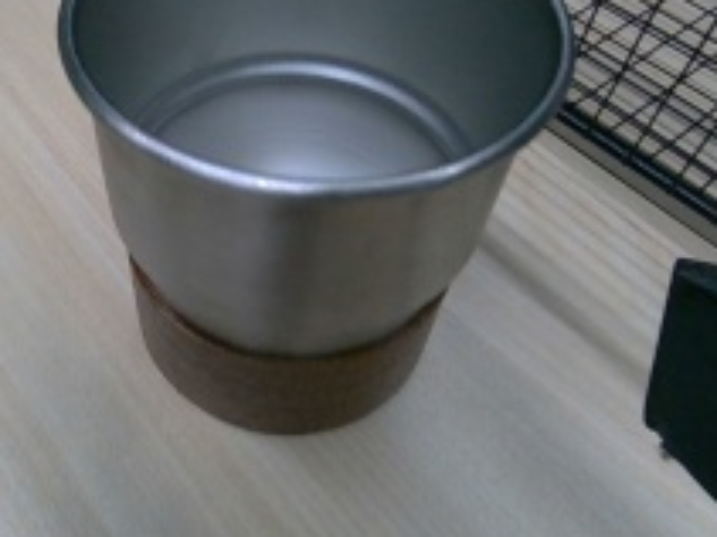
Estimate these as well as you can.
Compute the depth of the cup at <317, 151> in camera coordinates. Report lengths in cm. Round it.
Around 15 cm.

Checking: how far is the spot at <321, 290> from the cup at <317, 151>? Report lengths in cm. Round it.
Around 5 cm.

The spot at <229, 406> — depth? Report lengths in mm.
Around 153 mm.

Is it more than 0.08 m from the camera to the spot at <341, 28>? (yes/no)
Yes.

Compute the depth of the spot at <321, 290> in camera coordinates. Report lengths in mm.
Around 115 mm.

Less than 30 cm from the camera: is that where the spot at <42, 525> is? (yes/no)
Yes.

